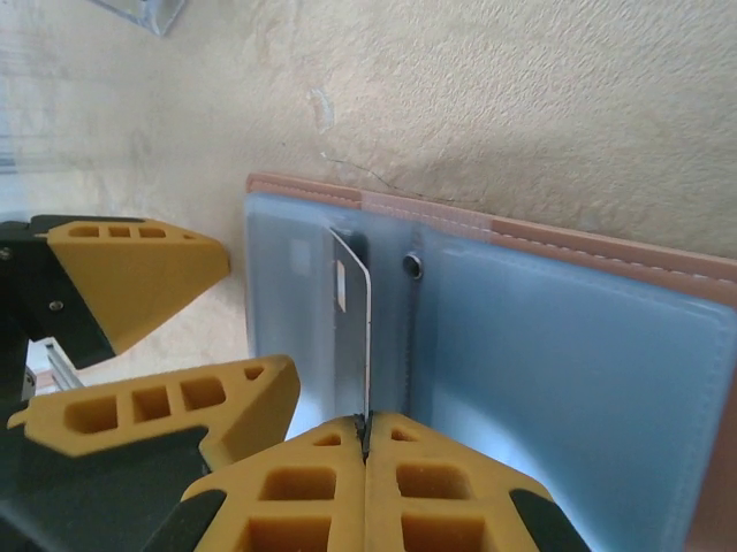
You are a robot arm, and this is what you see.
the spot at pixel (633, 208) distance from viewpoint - 81 millimeters
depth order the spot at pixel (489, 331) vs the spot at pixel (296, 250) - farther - The spot at pixel (296, 250)
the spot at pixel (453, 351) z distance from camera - 110 millimeters
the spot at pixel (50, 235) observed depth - 164 millimeters
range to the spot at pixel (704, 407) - 73 millimeters
